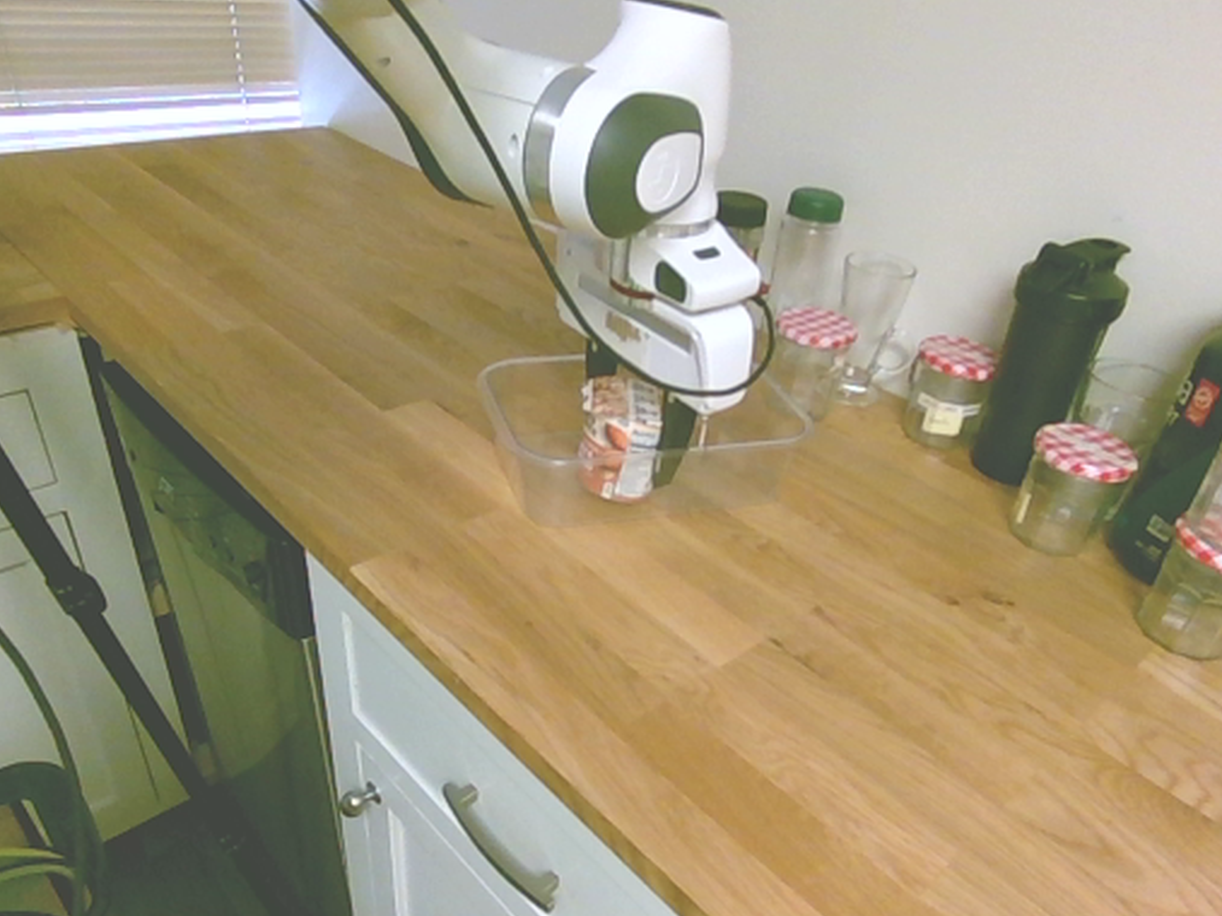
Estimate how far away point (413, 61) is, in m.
0.536
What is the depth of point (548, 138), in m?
0.551
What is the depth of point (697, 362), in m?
0.682
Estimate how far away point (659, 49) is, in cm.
56.7
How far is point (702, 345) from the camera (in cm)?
66.2
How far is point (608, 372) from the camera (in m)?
0.793
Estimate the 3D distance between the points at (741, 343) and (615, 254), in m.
0.109
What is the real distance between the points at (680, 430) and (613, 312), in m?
0.105
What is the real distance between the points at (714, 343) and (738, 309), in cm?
3.5
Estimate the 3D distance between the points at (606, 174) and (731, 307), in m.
0.155
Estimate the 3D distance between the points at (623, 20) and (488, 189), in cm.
13.0
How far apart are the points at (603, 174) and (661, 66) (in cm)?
8.2
